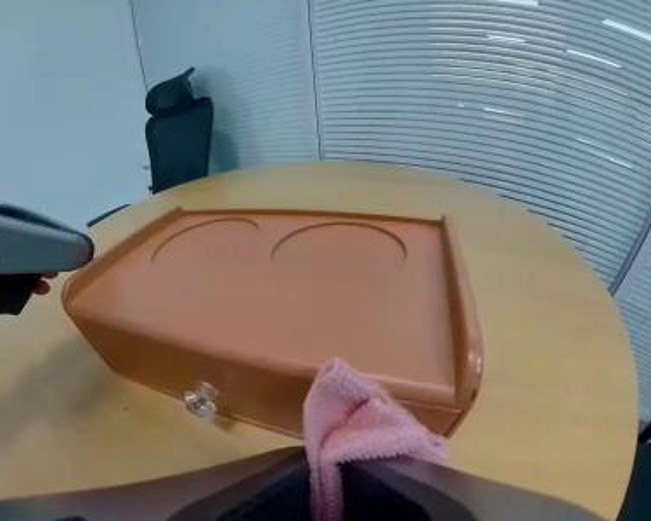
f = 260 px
Give the depth of the pink cloth seen at <348, 421> relative to the camera.

3.4 inches

Next: the small knob seen at <201, 398> or the point at <515, 362>, which is closer to the camera?

the small knob seen at <201, 398>

Checking: how far is the point at <544, 364> from my camera right now?

5.9 inches

